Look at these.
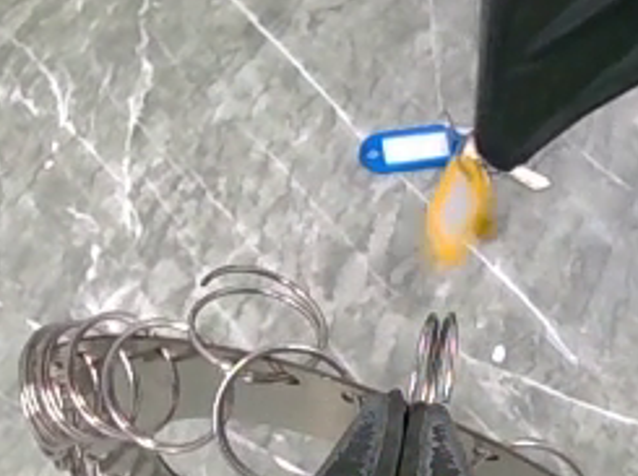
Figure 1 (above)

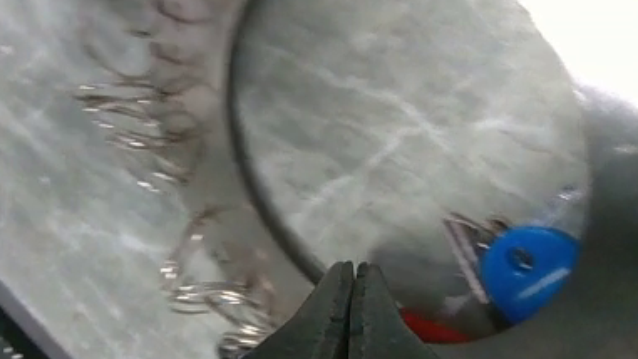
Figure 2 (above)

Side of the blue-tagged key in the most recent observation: right.
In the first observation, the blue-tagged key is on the right.
